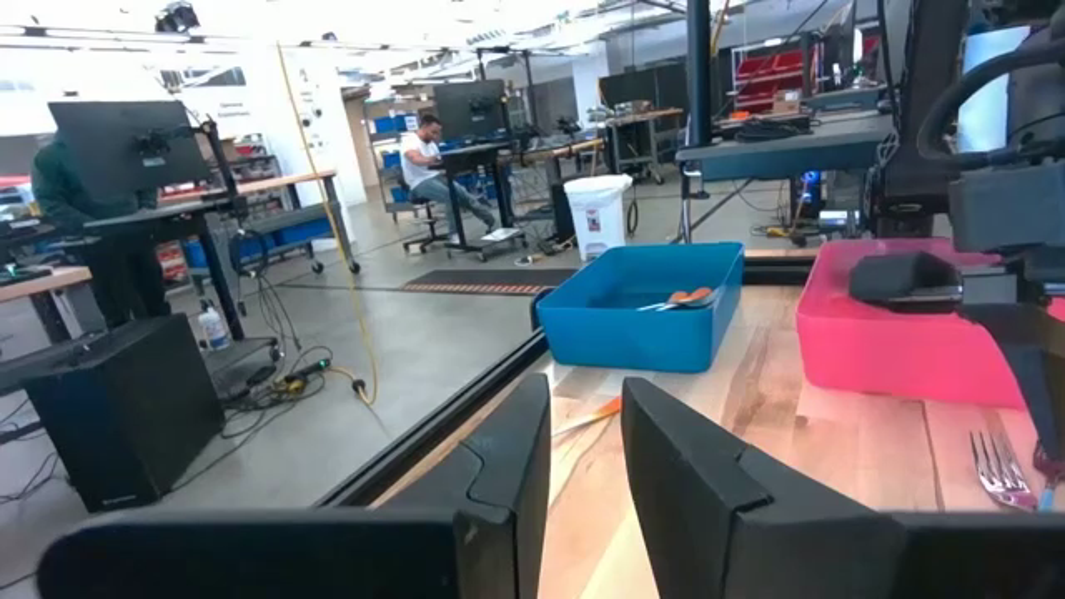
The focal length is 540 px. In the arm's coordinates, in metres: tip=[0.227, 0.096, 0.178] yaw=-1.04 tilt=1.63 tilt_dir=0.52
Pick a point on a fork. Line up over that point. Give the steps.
Fork: pixel (1000, 473)
Spot straight below the gripper: below the image
Gap right in the image ~ 0.254 m
Gap up in the image ~ 0.191 m
Image right, in the arm's axes = (cos(yaw), sin(yaw)) = (cos(-1.04), sin(-1.04)) = (0.506, -0.862)
Image up, in the arm's axes = (-sin(yaw), cos(yaw)) = (0.862, 0.506)
Move = gap right * image right + gap up * image up = 0.254 * (0.506, -0.862) + 0.191 * (0.862, 0.506) = (0.293, -0.122) m
Target = tip + move = (0.227, 0.096) + (0.293, -0.122) = (0.520, -0.026) m
Distance to move = sqrt(0.293**2 + (-0.122)**2) = 0.317 m
Already lined up (within 0.02 m)? 0.317 >= 0.02, so no
